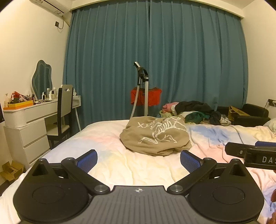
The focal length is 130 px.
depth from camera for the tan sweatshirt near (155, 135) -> roughly 0.51 meters
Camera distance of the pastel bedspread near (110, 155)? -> roughly 0.47 meters
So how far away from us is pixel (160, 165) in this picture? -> roughly 0.42 meters
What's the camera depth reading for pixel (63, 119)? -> roughly 1.55 meters
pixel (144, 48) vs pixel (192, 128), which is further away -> pixel (144, 48)
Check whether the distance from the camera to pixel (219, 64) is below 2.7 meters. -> yes
